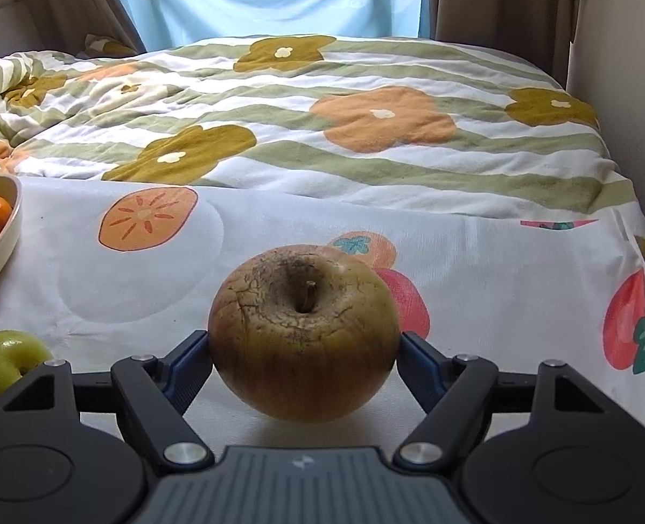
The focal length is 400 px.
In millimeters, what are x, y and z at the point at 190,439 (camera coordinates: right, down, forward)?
(-22, 31, 62)

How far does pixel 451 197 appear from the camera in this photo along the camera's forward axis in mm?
561

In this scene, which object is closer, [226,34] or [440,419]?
[440,419]

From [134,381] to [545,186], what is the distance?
25.14 inches

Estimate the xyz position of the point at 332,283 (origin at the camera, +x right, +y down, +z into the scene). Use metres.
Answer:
(0.003, 0.007, 0.128)

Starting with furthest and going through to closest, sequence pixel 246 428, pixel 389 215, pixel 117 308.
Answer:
pixel 389 215, pixel 117 308, pixel 246 428

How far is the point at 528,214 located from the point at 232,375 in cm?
52.7

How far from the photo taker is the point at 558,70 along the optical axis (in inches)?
41.56

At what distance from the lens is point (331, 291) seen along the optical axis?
0.126 metres

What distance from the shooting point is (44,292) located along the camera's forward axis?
0.242 meters

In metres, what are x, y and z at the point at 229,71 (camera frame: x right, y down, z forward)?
(-0.253, -0.527, 1.002)

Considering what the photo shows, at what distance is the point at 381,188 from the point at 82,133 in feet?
2.519

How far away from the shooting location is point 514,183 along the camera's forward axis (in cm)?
57.7

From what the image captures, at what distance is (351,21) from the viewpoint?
4.289 ft

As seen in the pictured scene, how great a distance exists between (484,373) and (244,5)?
5.306ft

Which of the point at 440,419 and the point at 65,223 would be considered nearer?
the point at 440,419

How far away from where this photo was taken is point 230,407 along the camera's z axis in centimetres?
18.7

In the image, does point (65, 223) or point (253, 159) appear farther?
point (253, 159)

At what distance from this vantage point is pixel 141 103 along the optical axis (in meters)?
0.910

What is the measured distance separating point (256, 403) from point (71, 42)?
1976 millimetres

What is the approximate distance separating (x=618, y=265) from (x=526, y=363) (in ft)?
0.322

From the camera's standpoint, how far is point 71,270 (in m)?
0.258

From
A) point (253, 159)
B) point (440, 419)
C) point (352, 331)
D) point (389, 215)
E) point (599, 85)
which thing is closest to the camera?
point (440, 419)
